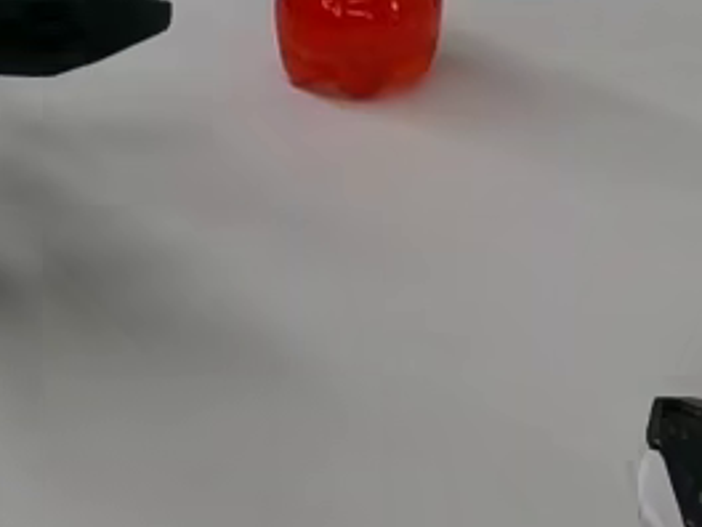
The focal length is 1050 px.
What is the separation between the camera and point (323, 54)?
36.2 cm

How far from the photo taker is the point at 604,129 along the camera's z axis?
1.193 feet

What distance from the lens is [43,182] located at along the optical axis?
12.73 inches

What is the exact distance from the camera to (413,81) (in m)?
0.377

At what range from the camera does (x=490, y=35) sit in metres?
0.419

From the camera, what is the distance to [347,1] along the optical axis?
350 millimetres

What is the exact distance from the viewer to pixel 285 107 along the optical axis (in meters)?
0.371
